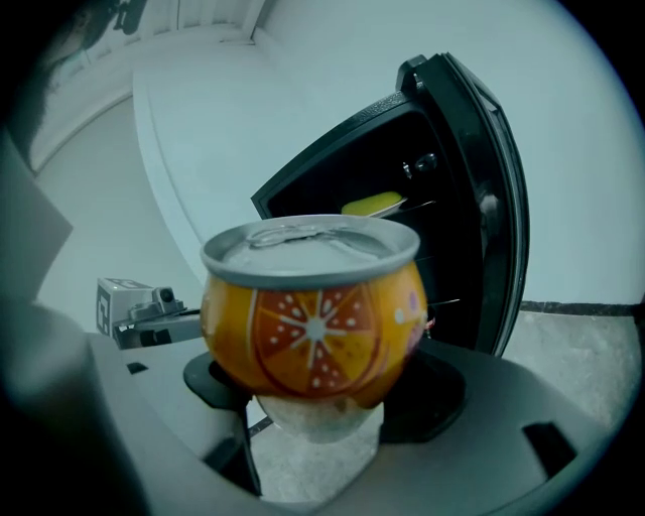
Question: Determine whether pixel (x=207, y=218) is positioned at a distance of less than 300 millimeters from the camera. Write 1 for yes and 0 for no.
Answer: 0

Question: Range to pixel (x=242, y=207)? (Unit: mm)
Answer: 634 millimeters

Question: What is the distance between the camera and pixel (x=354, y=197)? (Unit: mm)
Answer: 368 millimeters

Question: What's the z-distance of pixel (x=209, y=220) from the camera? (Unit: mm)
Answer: 570 millimeters

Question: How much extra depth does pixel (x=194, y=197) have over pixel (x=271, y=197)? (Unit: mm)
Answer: 237 millimeters

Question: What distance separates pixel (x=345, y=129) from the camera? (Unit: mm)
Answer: 182 millimeters

